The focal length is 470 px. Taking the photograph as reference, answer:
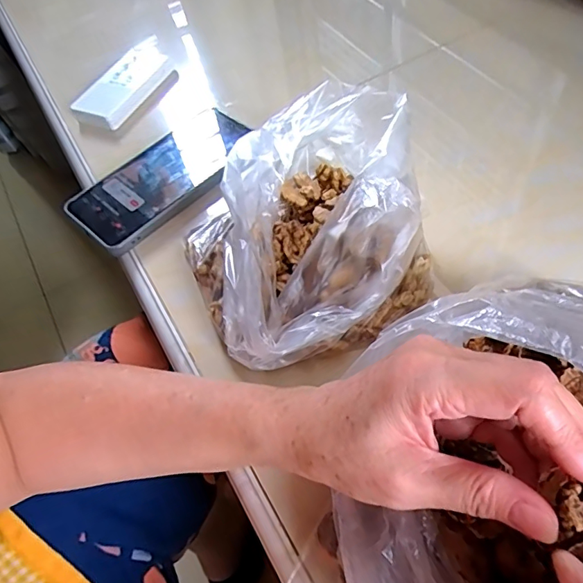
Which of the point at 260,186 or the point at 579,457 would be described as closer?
the point at 579,457

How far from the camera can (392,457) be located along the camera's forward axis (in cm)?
18.0

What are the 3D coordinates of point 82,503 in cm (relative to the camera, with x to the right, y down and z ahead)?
(-14.4, 14.8, 33.3)

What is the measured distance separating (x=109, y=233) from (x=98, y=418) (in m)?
0.16

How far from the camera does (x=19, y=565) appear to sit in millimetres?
330

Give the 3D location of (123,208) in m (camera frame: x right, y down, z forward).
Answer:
(-0.133, -0.065, 0.397)

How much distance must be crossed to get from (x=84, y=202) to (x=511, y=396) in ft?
1.21

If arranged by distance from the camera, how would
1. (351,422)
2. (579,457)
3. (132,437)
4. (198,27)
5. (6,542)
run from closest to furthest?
(579,457)
(351,422)
(132,437)
(6,542)
(198,27)

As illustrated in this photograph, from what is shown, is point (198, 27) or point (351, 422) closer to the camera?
point (351, 422)

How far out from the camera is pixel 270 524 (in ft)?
0.84

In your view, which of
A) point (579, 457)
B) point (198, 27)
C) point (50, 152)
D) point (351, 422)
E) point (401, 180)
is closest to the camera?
point (579, 457)

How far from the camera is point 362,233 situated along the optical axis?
0.925 ft

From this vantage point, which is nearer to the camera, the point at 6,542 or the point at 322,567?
the point at 322,567

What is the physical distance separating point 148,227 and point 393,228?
0.20 m

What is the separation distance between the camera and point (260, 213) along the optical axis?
0.29m

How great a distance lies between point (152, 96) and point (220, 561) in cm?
58.2

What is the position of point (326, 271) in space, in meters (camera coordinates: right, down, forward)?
(0.022, -0.012, 0.285)

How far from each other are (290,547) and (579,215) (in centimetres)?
30.9

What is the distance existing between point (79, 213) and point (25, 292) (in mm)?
1347

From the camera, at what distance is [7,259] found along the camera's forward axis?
1515 millimetres

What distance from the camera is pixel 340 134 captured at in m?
0.34

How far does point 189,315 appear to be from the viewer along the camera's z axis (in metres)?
0.33

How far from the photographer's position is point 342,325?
0.27 meters
